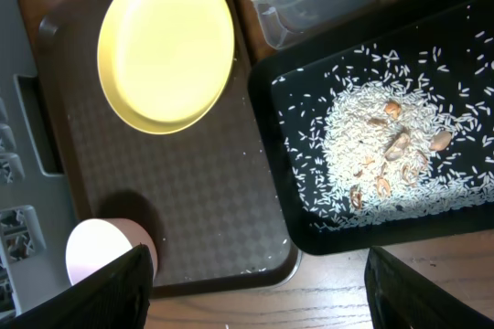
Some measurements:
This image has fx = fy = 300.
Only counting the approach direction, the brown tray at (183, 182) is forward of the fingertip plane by 24.1 centimetres.
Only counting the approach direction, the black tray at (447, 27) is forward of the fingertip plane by 20.3 centimetres.
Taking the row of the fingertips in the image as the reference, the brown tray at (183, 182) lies above it.
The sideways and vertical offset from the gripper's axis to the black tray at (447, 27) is 16.2 centimetres to the right and 7.2 centimetres up.
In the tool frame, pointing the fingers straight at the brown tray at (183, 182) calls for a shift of 8.8 centimetres to the left and 9.7 centimetres down.
